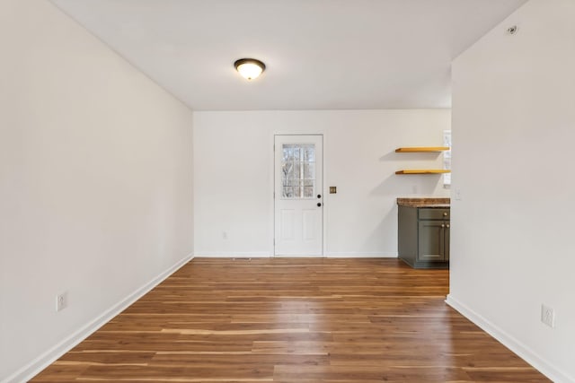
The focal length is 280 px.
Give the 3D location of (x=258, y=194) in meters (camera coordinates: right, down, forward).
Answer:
(-0.48, 0.04, 4.56)

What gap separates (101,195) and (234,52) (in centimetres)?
173

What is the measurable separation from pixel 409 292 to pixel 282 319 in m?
1.51

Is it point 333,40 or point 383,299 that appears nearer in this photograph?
point 333,40

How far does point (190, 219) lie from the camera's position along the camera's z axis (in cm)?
446

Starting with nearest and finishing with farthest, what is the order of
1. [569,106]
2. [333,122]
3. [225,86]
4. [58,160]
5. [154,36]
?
[569,106] < [58,160] < [154,36] < [225,86] < [333,122]

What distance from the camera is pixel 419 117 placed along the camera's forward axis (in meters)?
4.48

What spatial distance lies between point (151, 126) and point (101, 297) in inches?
73.9

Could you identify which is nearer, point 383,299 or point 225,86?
point 383,299

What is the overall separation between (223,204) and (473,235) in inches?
136

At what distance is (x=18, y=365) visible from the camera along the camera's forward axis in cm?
162

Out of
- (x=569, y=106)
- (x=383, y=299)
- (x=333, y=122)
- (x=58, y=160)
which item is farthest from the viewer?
(x=333, y=122)

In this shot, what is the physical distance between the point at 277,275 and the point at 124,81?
110 inches

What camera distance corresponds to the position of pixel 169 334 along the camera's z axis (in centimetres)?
220

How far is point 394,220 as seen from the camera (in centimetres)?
449

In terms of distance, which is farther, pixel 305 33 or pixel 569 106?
pixel 305 33

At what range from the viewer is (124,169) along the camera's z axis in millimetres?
2686

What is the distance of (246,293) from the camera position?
3.03 m

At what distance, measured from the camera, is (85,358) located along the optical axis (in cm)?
189

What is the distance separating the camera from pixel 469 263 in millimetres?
2475

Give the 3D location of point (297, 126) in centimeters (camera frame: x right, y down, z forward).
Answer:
(17, -108, 452)

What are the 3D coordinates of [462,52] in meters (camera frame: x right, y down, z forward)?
(1.64, -1.30, 2.57)

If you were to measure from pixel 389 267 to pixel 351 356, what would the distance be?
7.50 ft
